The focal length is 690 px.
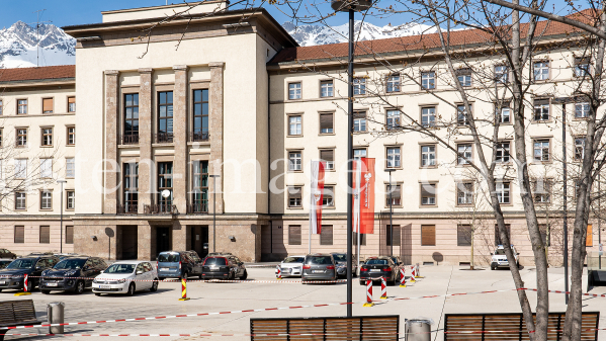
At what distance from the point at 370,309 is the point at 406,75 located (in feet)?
44.7

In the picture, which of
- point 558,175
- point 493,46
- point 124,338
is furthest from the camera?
point 558,175

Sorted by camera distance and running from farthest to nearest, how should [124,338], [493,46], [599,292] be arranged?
[599,292] > [124,338] > [493,46]

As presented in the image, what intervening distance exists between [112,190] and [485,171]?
160ft

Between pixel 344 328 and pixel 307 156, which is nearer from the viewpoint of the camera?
pixel 344 328

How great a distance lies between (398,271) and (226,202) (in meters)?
20.8

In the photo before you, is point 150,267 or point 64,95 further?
point 64,95

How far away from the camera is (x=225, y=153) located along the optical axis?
54.0m

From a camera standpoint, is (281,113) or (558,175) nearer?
(558,175)

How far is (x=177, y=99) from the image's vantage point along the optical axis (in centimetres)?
5521

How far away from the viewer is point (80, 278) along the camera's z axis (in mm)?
28763

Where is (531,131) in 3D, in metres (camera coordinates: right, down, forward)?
(16.44, -2.84, 51.61)

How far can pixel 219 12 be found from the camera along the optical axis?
510 centimetres

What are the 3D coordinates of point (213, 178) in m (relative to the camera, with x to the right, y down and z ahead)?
(-6.97, 0.63, 53.84)

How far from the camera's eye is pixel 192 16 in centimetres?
503

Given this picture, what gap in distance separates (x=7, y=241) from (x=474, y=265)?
3955 cm

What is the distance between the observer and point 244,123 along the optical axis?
53.5 meters

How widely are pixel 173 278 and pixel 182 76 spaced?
22.2 m

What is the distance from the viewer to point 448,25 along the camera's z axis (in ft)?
31.2

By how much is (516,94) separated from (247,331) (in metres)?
10.1

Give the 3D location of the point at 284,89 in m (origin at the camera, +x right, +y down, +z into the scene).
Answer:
(-1.52, -6.58, 56.59)

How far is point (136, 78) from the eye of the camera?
56.5 metres

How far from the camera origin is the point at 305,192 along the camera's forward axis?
55872 millimetres
